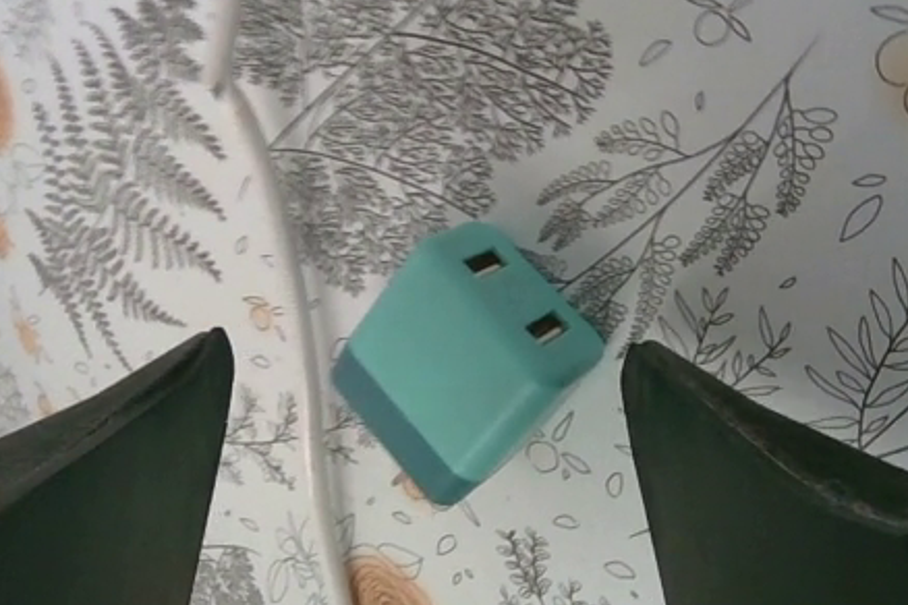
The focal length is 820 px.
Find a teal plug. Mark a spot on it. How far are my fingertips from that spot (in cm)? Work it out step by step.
Where the fingertips would meet: at (425, 356), depth ≈ 14.9 cm
Teal plug: at (469, 347), depth ≈ 15.5 cm
Forward = object depth − fingertip depth = 15.5 − 14.9 = 0.6 cm
Right of the fingertips ≈ 0.8 cm
Down from the fingertips ≈ -0.1 cm
Straight-line distance = √(forward² + right² + down²) = √(0.6² + 0.8² + (-0.1)²) = 1.0 cm
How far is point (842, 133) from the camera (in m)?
0.129
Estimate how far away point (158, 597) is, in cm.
11.2
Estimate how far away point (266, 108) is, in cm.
21.1
